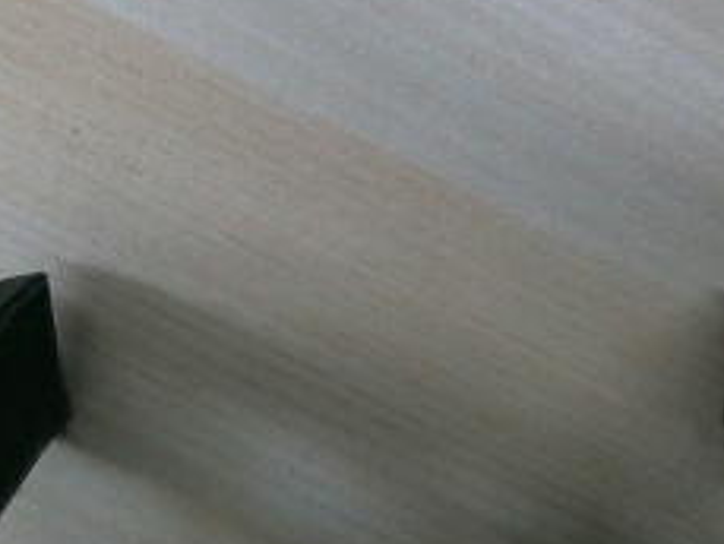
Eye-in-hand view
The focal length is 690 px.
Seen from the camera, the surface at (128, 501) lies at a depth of 9.9 cm.
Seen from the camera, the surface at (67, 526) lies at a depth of 9.9 cm.
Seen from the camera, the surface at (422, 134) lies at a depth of 9.7 cm.
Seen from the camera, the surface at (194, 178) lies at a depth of 9.6 cm.
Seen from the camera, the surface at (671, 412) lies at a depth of 10.2 cm.
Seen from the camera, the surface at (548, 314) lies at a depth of 10.0 cm.
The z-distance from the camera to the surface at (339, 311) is 9.9 cm.
